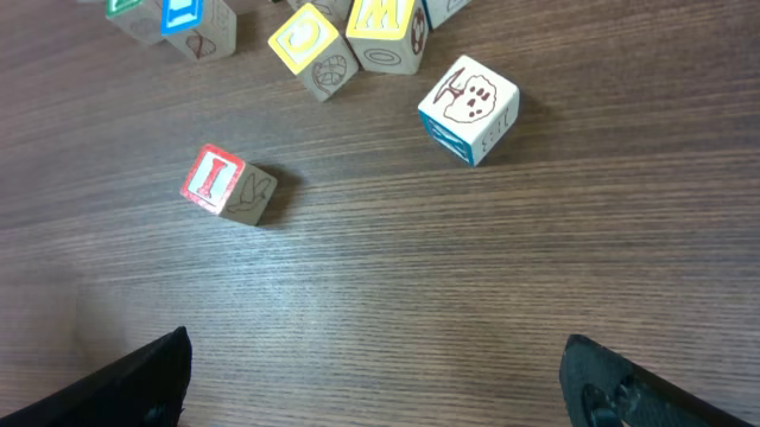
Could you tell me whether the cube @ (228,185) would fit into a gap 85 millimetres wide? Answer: yes
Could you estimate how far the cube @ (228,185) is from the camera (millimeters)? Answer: 185 millimetres
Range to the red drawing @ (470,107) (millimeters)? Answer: 156 millimetres
